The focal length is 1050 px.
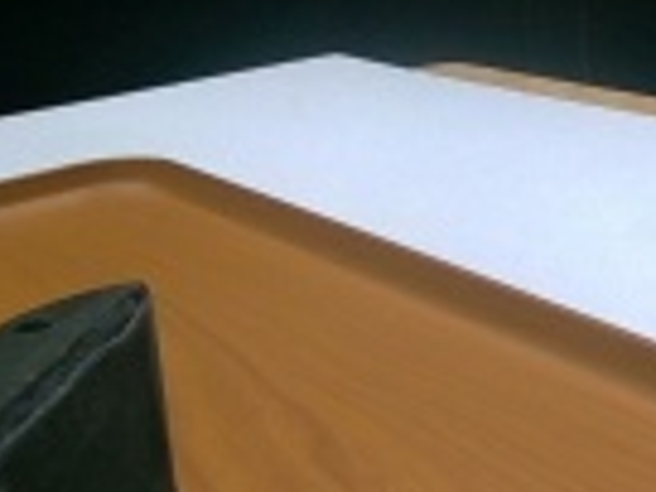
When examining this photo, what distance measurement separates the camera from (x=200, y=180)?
451 mm

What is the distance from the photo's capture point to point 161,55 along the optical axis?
1.377m

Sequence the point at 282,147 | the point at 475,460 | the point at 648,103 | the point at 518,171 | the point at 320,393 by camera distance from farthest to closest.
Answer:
the point at 648,103
the point at 282,147
the point at 518,171
the point at 320,393
the point at 475,460

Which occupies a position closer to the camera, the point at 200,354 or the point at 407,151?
the point at 200,354

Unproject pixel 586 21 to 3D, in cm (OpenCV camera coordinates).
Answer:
(40.1, -35.1, 159.6)

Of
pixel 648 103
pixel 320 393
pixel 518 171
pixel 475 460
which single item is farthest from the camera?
pixel 648 103

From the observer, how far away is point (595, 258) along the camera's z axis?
35.8 cm

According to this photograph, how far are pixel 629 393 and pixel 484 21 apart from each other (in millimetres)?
1446

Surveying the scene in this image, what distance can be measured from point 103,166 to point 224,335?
0.592ft

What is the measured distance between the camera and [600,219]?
0.392 metres

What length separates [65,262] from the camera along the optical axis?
40.2 centimetres

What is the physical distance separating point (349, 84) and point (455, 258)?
311 millimetres

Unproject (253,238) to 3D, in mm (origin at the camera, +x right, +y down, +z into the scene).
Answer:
(-26, -3, 406)

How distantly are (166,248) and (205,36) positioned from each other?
1037 millimetres

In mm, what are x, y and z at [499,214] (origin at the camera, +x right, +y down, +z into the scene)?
(68, -12, 409)

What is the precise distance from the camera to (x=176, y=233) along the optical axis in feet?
1.378

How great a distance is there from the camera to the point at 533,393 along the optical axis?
0.882ft

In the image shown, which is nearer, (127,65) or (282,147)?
(282,147)

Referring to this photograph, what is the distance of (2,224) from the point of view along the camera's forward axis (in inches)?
17.84

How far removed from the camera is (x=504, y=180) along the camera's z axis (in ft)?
1.487

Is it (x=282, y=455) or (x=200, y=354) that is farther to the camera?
(x=200, y=354)

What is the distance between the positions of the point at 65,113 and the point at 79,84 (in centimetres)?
70.8

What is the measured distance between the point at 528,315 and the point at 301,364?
0.214ft
